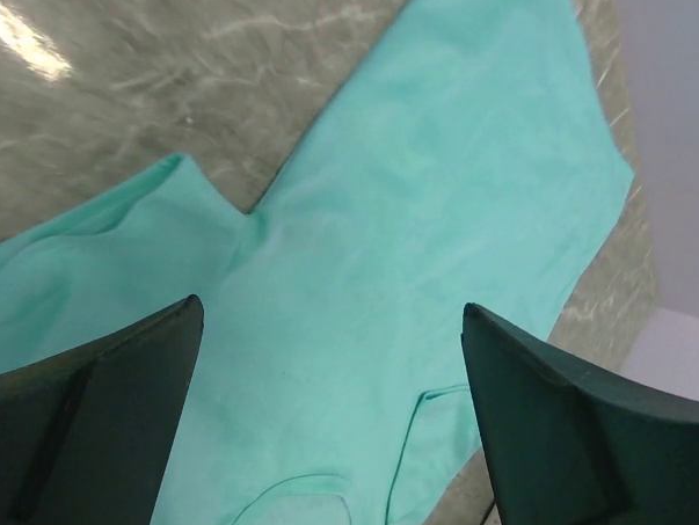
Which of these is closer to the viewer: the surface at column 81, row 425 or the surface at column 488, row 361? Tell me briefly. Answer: Closer: the surface at column 81, row 425
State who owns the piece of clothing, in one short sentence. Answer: I can't tell who owns it from the photo.
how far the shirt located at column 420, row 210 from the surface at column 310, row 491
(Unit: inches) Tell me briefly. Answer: Around 10 inches.
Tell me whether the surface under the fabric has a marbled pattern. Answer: Yes, it does.
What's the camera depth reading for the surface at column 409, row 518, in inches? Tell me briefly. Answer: Close to 20 inches.
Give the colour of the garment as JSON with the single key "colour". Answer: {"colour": "turquoise"}
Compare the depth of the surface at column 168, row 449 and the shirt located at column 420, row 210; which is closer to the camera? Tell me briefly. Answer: The surface at column 168, row 449 is closest.
